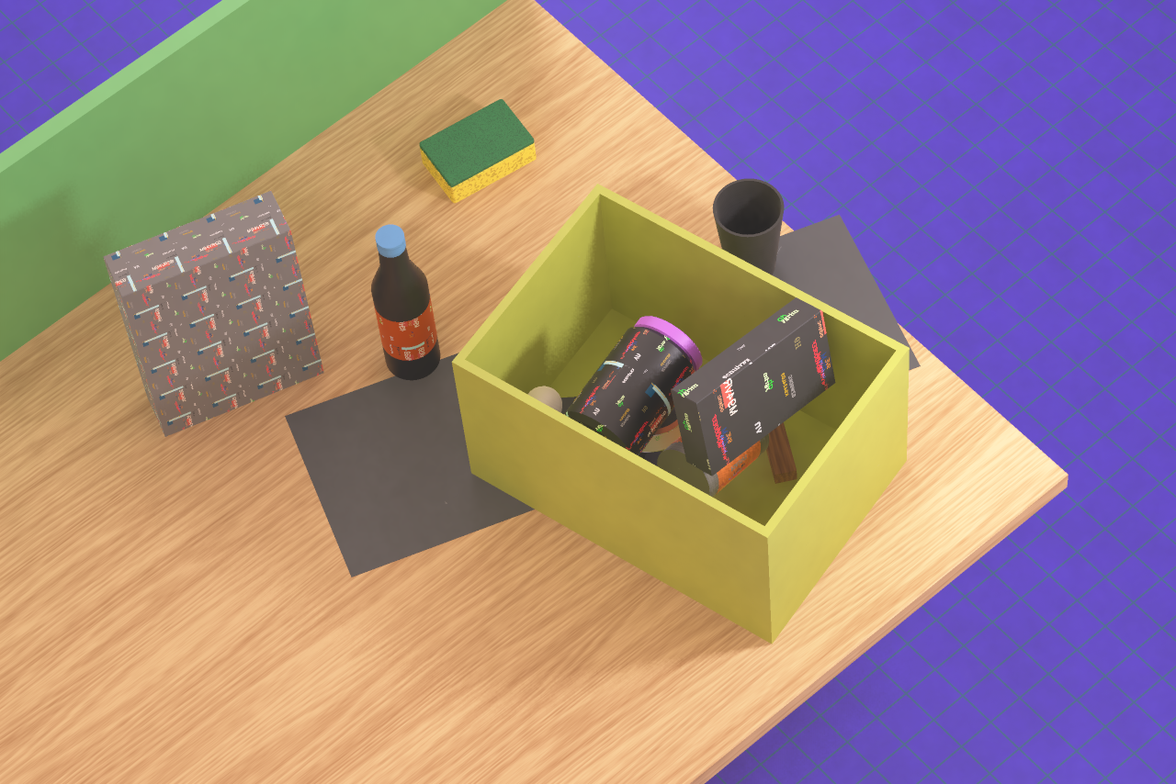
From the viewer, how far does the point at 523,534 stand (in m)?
3.770

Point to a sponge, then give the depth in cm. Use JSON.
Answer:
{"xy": [478, 151], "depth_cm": 399.1}

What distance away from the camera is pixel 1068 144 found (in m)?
4.747

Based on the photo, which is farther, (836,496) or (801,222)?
(801,222)

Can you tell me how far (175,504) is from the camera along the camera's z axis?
3.816 meters

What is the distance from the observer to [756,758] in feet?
14.105

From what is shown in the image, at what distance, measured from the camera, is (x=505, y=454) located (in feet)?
12.214

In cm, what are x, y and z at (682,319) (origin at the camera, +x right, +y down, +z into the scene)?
(10.0, -7.7, 383.0)

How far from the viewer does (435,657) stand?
369.9 centimetres

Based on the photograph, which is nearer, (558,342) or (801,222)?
(558,342)

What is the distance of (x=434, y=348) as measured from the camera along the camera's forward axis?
3.857 metres

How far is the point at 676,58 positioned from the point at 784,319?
130.4 cm

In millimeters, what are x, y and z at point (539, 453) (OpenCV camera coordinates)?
(-49, 62, 3668)

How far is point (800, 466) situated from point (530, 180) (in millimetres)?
482

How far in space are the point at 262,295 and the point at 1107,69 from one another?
5.018 ft

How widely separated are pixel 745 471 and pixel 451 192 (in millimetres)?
480

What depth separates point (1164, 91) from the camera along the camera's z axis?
4.783 meters

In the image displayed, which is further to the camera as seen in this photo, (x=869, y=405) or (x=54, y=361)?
(x=54, y=361)
